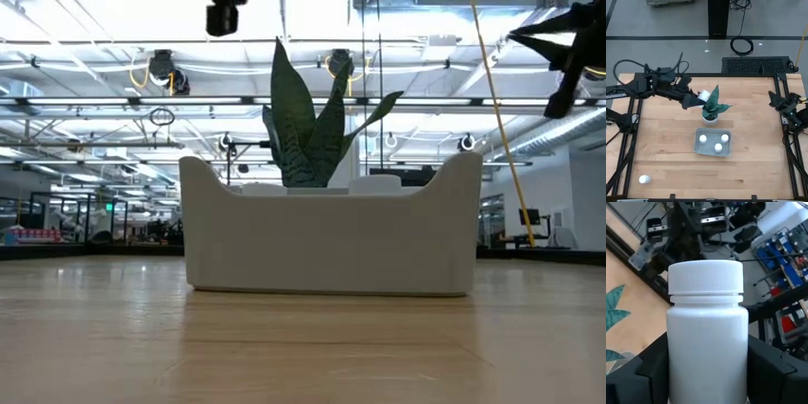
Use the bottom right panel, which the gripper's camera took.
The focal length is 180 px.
depth at the white pill bottle near (707, 325) = 75 millimetres
Image up/down needed from the gripper axis for the white pill bottle near (707, 325) = up
